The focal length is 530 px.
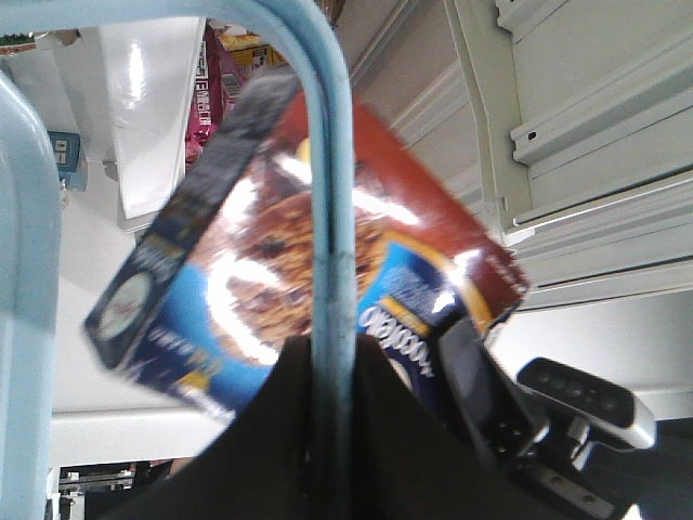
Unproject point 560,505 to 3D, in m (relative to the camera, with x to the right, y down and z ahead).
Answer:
(0.103, 0.121, 0.246)

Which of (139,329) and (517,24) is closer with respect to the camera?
(139,329)

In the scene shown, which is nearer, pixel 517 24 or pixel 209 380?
pixel 209 380

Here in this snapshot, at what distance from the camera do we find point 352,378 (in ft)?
0.332

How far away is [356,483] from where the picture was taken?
9.0 cm

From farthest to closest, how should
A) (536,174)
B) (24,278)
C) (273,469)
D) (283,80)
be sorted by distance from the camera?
(536,174) > (24,278) > (283,80) > (273,469)

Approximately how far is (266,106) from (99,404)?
124.8cm

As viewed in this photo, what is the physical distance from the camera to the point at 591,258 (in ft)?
2.663

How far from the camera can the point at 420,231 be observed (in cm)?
20.3

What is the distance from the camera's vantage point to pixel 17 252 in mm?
204

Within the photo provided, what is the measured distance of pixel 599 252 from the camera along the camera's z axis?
2.612 ft

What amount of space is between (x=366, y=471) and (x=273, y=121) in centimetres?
10.8

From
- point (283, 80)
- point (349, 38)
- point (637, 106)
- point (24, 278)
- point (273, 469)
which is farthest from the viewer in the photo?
point (349, 38)

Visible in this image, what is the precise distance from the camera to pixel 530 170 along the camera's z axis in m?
0.467

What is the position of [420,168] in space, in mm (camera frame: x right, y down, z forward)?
(32, -28, 202)

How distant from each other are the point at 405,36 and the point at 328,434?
626 mm

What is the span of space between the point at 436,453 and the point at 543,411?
0.796 ft

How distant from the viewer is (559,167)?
43.9 centimetres

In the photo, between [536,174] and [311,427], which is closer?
[311,427]

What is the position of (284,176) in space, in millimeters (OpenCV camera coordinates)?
(-16, -20, 164)

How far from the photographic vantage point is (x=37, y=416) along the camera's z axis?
21.1 cm

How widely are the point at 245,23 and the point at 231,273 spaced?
8.6 cm

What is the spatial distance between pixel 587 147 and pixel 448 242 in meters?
0.256
